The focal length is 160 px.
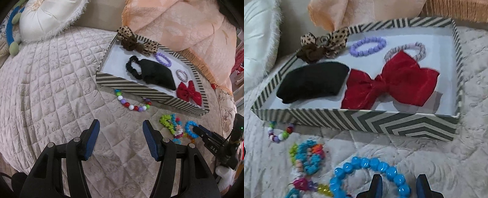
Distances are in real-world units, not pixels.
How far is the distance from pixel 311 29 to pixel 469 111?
540 millimetres

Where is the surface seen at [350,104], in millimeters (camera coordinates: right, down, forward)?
(-17, 6, 176)

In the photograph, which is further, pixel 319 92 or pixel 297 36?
pixel 297 36

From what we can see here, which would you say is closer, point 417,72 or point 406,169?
point 406,169

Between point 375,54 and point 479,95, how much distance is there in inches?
6.86

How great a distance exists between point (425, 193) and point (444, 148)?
0.178ft

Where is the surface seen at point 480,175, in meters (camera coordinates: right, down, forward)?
(0.091, 0.057, 0.091)

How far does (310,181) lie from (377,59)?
19.5 centimetres

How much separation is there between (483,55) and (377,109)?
7.15 inches

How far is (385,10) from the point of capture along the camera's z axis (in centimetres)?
31.3

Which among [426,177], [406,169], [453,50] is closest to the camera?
[426,177]

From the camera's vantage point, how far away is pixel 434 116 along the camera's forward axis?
100 millimetres

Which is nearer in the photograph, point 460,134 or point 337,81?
point 460,134

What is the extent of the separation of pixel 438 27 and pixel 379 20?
137 millimetres

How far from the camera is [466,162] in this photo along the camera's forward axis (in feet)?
0.337

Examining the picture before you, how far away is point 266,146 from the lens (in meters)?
0.220

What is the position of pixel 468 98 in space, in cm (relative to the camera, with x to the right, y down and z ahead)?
(10.9, -0.7, 14.6)

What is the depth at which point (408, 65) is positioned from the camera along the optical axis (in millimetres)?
172

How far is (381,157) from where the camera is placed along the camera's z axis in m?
0.136

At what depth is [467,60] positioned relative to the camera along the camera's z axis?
0.189 metres

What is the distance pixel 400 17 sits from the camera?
30.8cm

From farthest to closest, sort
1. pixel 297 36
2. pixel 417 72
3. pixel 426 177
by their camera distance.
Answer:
1. pixel 297 36
2. pixel 417 72
3. pixel 426 177

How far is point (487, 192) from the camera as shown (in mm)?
79
